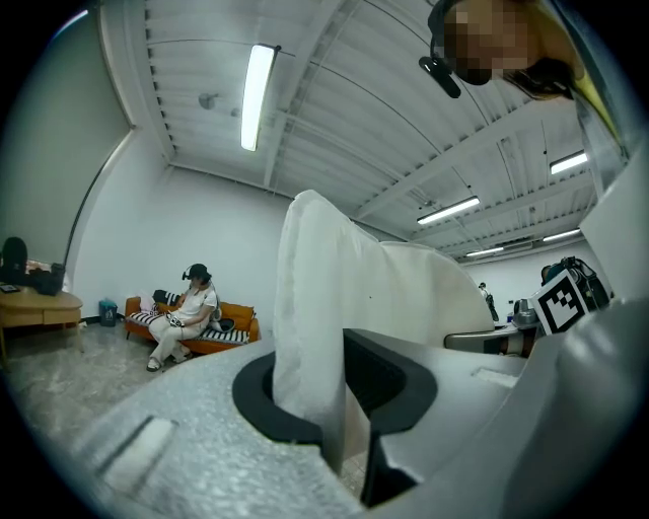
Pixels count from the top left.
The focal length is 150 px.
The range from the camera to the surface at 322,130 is 59.8in.
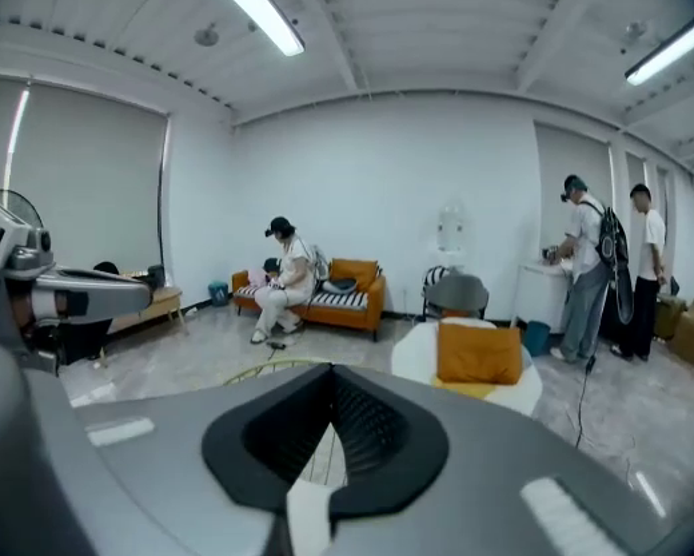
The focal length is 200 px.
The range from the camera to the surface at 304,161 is 91.6in.
